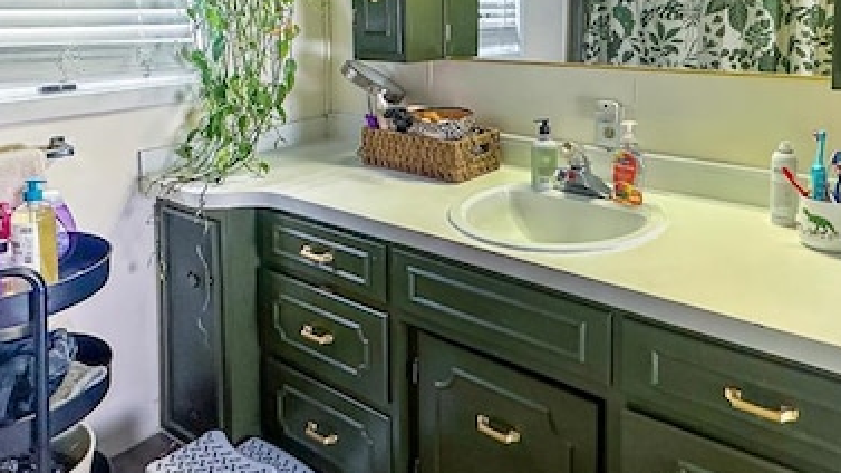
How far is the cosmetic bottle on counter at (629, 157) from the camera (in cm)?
206.2
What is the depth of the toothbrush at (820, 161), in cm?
170.1
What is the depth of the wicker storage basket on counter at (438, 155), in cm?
238.3
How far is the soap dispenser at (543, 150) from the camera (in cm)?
218.0
